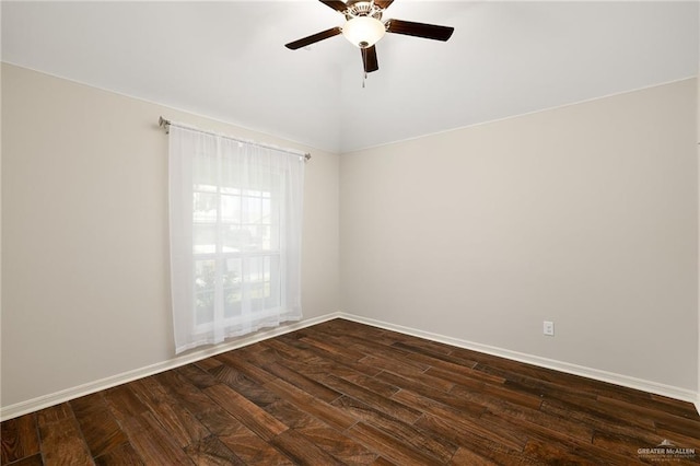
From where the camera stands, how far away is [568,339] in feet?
9.24

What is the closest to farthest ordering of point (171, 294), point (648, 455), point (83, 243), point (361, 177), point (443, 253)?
point (648, 455) < point (83, 243) < point (171, 294) < point (443, 253) < point (361, 177)

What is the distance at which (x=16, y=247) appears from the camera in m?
2.18

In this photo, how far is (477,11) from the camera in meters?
2.33

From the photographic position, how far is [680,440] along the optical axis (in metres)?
1.90

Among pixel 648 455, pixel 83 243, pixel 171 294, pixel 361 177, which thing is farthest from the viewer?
pixel 361 177

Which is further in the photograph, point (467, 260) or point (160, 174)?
point (467, 260)

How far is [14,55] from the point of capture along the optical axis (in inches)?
84.2

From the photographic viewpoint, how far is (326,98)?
3.59 m

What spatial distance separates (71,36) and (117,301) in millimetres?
1934

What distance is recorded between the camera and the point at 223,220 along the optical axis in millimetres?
3244

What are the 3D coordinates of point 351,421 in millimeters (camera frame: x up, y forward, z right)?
(-1227, 2094, 11)

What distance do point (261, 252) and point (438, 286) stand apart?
2.02 meters

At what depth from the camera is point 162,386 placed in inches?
101

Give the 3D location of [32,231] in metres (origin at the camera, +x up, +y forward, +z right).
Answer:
(0.01, 2.24, -2.21)

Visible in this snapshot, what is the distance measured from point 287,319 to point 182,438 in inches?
77.7

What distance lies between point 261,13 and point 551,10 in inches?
80.1

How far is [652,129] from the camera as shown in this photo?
8.16 feet

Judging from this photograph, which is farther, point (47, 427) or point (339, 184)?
point (339, 184)

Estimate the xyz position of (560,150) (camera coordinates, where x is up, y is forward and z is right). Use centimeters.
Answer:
(73, 286, 187)

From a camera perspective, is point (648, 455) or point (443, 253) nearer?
point (648, 455)

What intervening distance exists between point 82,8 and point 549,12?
10.1 ft

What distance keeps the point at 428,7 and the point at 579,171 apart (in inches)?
72.4
